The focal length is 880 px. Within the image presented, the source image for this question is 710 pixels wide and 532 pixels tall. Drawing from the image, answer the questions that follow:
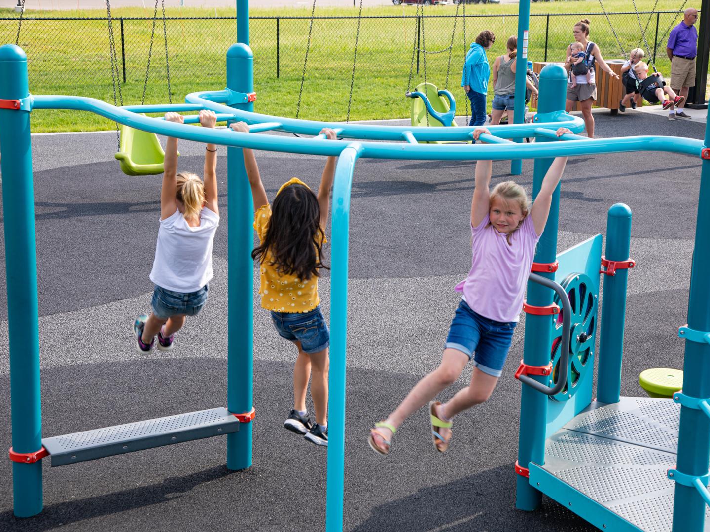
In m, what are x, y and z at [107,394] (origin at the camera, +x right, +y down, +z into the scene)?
(-1.44, 0.75, 5.19)

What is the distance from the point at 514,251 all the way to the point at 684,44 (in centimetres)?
1287

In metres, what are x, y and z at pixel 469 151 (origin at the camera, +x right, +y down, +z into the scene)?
(0.34, -0.34, 2.60)

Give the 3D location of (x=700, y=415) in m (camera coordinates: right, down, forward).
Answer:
(1.11, 0.48, 2.79)

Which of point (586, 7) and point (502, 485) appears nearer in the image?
point (502, 485)

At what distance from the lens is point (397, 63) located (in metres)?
21.4

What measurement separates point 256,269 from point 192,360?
6.85 ft

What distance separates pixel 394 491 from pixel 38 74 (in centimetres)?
1637

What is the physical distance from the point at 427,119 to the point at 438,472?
831 cm

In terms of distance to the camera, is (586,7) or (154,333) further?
(586,7)

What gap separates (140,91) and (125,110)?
46.2 feet

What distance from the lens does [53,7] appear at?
2826 centimetres

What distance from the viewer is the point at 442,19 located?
27.5 meters

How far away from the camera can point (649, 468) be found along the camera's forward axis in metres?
3.88

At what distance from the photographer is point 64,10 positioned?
26.6 meters

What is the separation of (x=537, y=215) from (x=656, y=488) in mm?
1311

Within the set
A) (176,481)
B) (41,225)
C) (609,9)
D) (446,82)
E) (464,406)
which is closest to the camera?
(464,406)

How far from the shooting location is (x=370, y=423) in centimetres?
484

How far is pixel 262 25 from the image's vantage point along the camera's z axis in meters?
24.6

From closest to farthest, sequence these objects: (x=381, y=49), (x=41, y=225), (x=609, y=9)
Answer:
1. (x=41, y=225)
2. (x=381, y=49)
3. (x=609, y=9)

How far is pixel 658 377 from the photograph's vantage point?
5114mm

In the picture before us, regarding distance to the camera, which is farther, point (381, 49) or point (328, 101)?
point (381, 49)

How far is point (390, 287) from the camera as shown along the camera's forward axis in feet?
23.4
